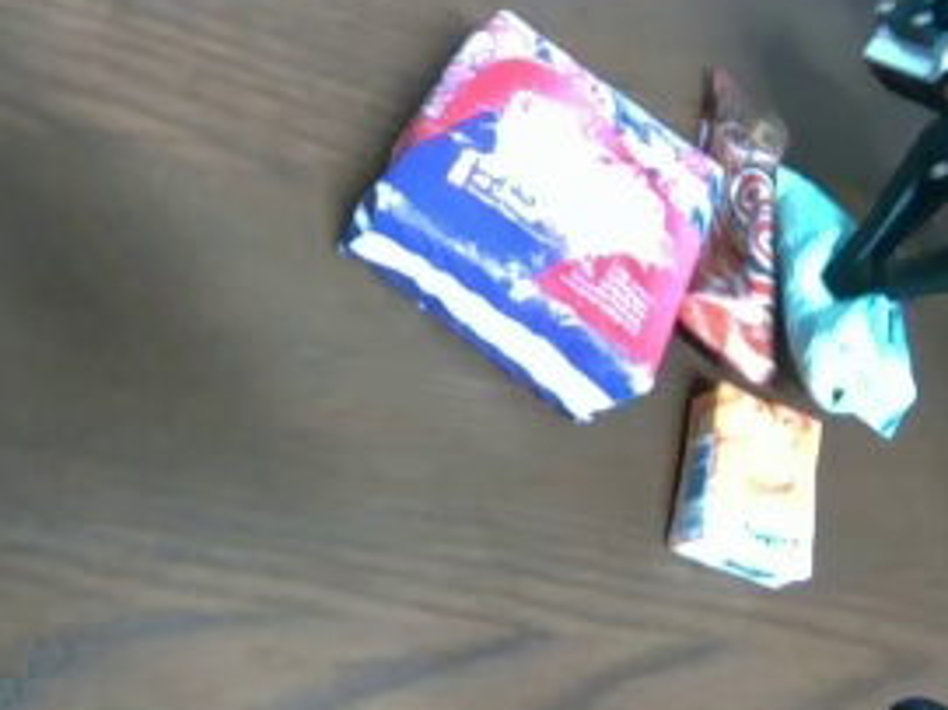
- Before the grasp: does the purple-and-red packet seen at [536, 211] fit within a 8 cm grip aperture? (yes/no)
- no
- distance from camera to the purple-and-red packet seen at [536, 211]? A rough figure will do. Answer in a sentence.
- From the lens, the purple-and-red packet seen at [536, 211] is about 46 cm away.
